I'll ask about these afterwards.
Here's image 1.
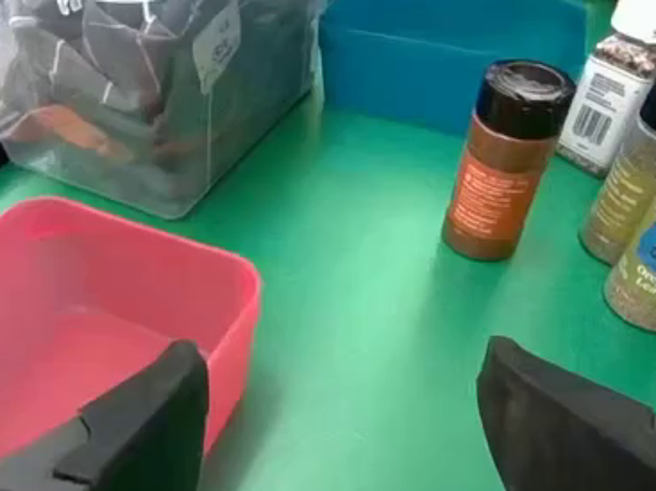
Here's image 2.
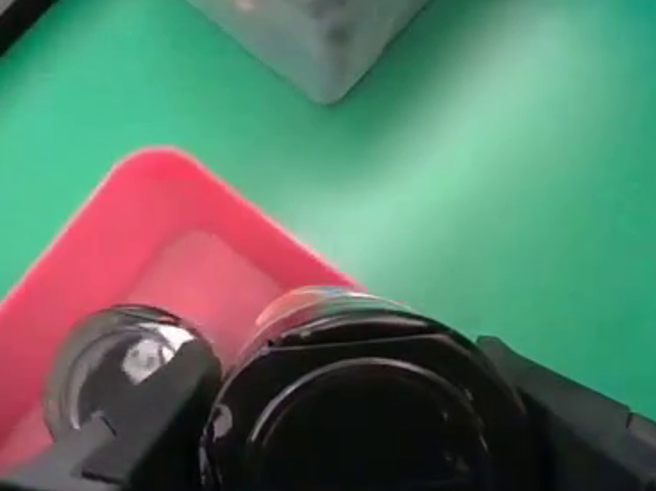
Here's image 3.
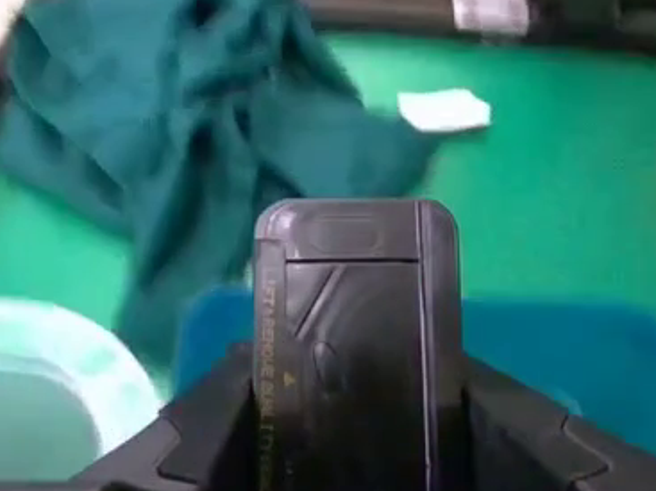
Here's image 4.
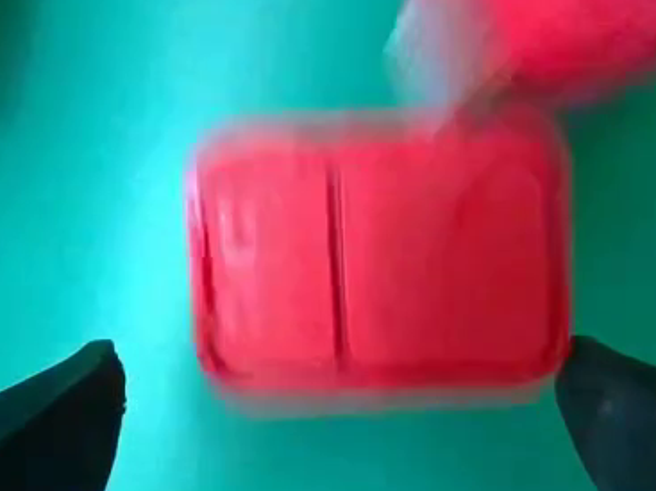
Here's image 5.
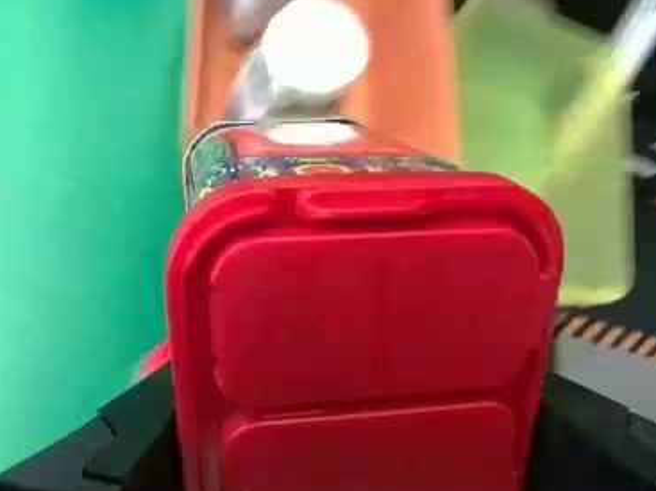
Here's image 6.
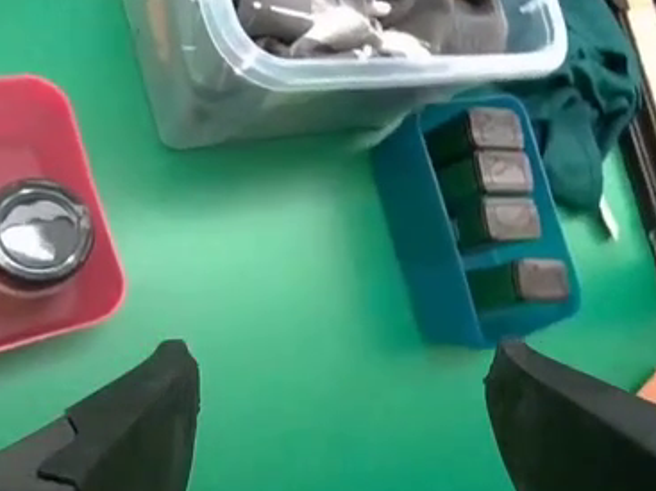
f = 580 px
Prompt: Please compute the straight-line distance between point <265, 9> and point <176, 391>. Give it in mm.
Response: 226

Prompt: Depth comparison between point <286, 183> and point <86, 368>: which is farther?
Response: point <286, 183>

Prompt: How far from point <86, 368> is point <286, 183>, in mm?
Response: 192

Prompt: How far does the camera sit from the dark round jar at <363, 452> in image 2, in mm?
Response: 72

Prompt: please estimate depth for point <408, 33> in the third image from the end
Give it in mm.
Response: 183

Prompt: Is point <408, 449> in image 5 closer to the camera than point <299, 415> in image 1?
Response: Yep

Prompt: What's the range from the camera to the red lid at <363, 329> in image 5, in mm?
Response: 69

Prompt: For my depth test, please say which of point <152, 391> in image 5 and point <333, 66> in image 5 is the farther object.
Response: point <333, 66> in image 5

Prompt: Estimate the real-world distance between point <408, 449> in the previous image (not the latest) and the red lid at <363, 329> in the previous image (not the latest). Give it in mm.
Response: 19

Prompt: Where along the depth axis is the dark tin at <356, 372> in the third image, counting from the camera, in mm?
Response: 86

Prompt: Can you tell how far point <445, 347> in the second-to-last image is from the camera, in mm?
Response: 73

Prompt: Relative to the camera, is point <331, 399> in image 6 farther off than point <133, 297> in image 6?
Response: Yep

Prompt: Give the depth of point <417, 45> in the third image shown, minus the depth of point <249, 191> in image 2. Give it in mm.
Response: 155

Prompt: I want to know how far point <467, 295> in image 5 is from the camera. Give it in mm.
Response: 71

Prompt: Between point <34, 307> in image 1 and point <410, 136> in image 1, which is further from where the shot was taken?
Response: point <410, 136> in image 1

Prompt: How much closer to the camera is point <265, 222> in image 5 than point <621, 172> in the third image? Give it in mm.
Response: 304

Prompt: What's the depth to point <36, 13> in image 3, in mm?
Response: 344

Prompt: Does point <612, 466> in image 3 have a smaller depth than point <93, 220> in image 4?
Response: Yep

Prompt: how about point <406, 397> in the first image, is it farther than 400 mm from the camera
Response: Nope

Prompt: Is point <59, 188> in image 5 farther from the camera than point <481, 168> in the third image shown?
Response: Nope

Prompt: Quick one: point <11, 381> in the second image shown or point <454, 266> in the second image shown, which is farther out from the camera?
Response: point <454, 266> in the second image shown

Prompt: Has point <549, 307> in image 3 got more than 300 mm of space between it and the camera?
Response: Nope

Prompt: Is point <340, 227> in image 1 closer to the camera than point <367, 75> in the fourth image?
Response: Nope

